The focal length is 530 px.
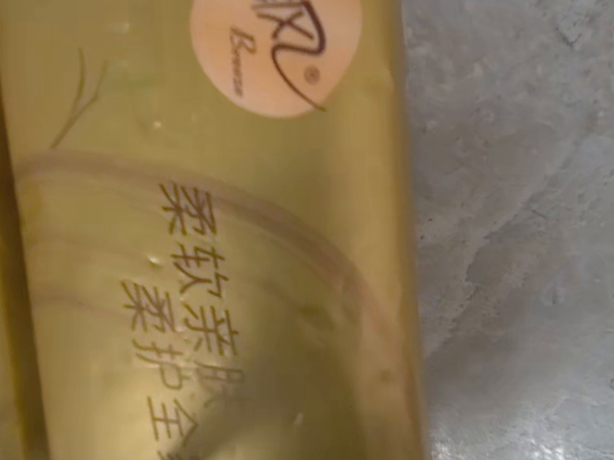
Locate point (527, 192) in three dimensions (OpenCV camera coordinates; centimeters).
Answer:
(6.9, -1.0, 15.9)

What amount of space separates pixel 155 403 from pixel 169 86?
0.186ft

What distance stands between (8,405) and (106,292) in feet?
0.124

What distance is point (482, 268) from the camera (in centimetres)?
16.3

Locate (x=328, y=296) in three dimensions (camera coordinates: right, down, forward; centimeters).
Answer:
(0.4, 1.2, 9.8)

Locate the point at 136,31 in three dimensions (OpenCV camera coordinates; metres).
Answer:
(-0.031, -0.034, 0.104)

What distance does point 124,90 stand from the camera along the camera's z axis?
0.344ft

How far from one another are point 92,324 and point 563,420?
139mm

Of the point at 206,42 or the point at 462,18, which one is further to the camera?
the point at 462,18

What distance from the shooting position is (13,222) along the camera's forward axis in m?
0.126

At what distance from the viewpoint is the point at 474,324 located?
0.164 m

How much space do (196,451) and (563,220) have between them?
0.122 m

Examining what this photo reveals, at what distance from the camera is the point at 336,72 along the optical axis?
0.316ft

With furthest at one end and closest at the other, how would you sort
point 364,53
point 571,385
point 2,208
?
1. point 571,385
2. point 2,208
3. point 364,53

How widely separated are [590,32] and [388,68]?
0.310ft

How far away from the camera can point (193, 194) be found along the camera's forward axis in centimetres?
10.2

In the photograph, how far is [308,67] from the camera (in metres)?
0.097

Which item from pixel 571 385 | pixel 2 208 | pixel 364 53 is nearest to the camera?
pixel 364 53

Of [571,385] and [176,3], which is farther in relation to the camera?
[571,385]

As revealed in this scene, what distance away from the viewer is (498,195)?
0.161m

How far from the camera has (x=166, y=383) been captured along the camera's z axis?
0.105m

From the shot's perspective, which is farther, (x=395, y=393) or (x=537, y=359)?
(x=537, y=359)

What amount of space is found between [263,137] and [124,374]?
5.2cm
